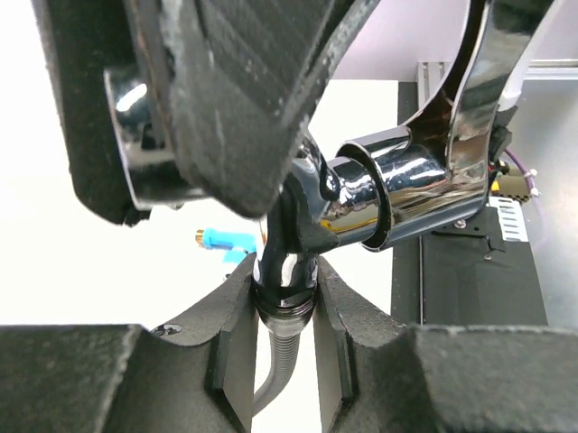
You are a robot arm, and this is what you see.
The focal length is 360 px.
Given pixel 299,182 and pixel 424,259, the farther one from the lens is pixel 424,259.
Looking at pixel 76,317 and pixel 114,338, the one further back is pixel 76,317.
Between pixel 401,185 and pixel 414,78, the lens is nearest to pixel 401,185.
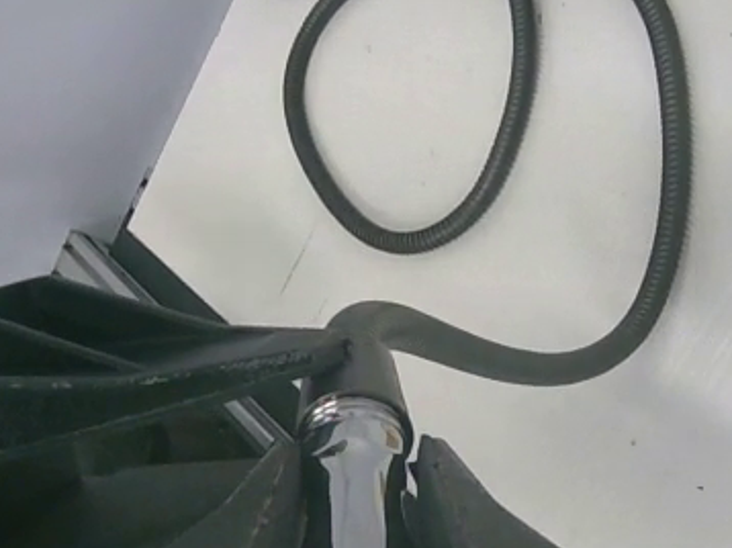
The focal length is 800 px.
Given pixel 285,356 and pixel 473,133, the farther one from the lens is pixel 473,133.
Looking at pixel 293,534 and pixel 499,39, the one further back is pixel 499,39.
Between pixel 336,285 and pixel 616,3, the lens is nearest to pixel 616,3.
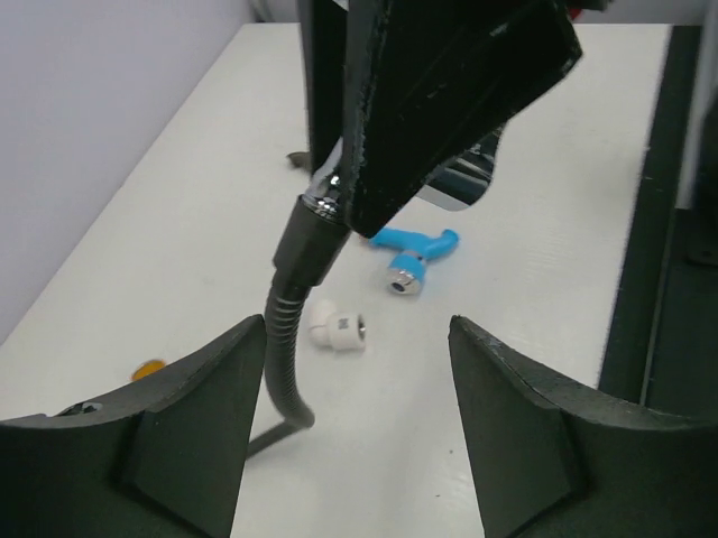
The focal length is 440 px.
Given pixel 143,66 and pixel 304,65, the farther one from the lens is pixel 143,66.
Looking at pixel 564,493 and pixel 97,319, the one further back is pixel 97,319.
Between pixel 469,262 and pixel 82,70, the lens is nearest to pixel 469,262.
